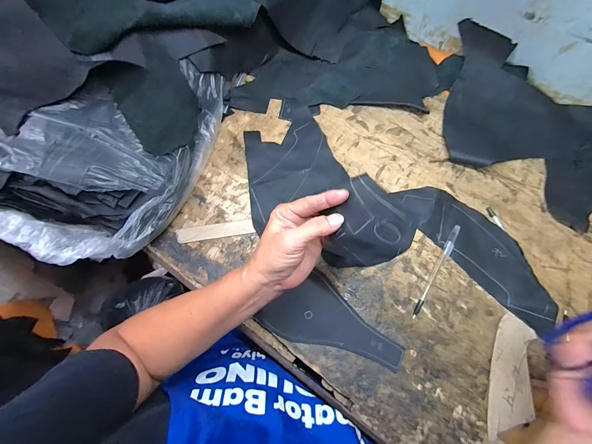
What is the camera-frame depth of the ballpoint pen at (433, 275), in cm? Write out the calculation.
Edge pixels: (459, 226), (413, 318)
Real span parallel to the image plane ≈ 15.4 cm
Span in pixels = √((459 - 413)² + (318 - 226)²) = 103 px
Focal length ≈ 280 px
Distance = focal length · real span / span in pixels = 280 · 15.4 / 103 = 41.9 cm
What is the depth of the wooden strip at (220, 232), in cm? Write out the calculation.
Edge pixels: (176, 237), (253, 226)
Real span parallel to the image plane ≈ 12.2 cm
Span in pixels = √((253 - 176)² + (237 - 226)²) = 78 px
Distance = focal length · real span / span in pixels = 280 · 12.2 / 78 = 43.8 cm
